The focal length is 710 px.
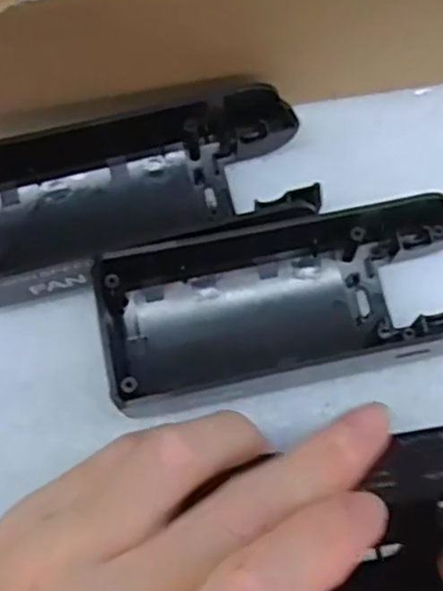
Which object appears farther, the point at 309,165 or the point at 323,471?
the point at 309,165

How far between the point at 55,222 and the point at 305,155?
0.278ft

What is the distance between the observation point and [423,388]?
8.44 inches

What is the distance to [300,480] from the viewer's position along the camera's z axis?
0.151m

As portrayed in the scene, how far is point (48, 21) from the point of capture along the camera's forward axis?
0.591ft

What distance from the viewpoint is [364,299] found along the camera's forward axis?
8.69 inches

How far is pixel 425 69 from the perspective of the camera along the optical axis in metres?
0.235

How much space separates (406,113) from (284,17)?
6.9cm

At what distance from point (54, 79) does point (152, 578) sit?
13.4 cm

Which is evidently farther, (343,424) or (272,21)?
(272,21)

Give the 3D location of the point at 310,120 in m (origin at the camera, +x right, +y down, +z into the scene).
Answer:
(0.030, -0.060, 0.241)

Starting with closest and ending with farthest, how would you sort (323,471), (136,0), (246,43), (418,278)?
(323,471)
(136,0)
(246,43)
(418,278)

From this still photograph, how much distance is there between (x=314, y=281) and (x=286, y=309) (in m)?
0.013

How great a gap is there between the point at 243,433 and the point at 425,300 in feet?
0.270

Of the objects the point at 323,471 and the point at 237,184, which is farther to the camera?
the point at 237,184

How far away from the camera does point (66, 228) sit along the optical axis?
0.748ft

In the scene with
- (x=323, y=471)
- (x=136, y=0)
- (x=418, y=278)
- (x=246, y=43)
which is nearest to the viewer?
(x=323, y=471)

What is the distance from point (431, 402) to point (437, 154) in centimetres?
8.4

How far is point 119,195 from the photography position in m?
0.231

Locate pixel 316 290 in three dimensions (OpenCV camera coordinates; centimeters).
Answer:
(3.0, -0.2, 22.0)

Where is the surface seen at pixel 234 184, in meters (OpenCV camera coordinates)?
(0.004, -0.036, 0.232)

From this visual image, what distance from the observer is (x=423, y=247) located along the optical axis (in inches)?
8.39

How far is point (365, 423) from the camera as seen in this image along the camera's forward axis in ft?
0.556
